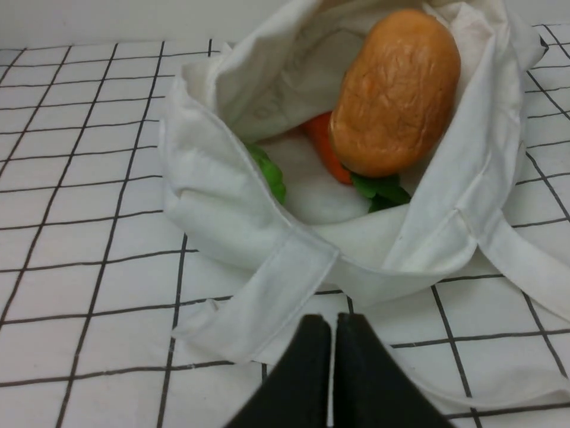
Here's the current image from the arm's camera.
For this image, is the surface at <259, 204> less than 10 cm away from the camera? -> no
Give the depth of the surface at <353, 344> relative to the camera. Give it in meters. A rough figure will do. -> 0.10 m
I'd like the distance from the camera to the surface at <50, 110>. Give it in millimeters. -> 464 mm
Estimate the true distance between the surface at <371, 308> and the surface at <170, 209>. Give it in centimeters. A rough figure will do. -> 12 cm
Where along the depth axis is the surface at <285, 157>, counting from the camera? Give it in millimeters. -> 388 mm
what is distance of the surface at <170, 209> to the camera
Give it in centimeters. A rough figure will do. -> 29 cm
